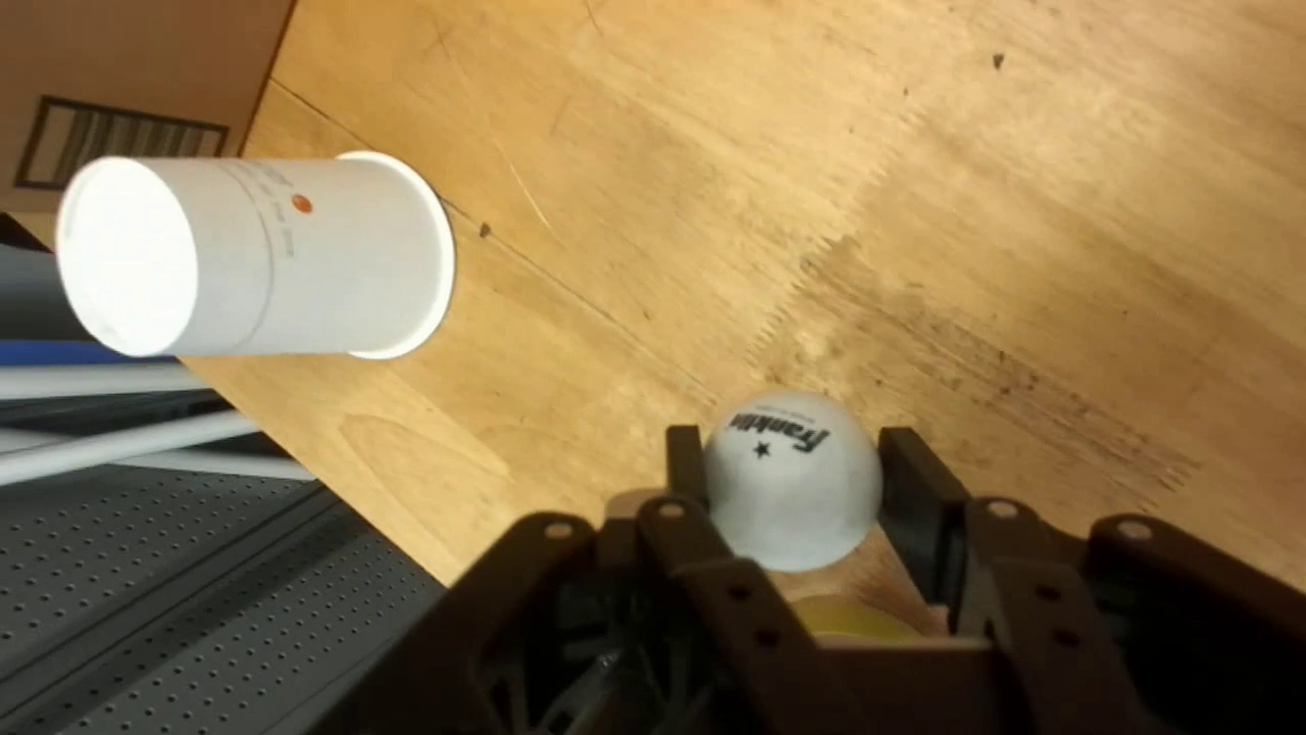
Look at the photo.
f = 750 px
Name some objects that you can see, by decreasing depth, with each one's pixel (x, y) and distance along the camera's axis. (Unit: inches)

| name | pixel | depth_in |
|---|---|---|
| gray perforated metal panel | [307, 616] | 39.5 |
| gray perforated metal panel | [74, 546] | 34.9 |
| white metal tube | [10, 439] | 30.7 |
| white metal tube | [40, 461] | 29.9 |
| white metal tube | [28, 382] | 27.1 |
| white paper cup | [353, 252] | 10.5 |
| cardboard box | [85, 81] | 10.5 |
| yellow round object | [840, 617] | 10.5 |

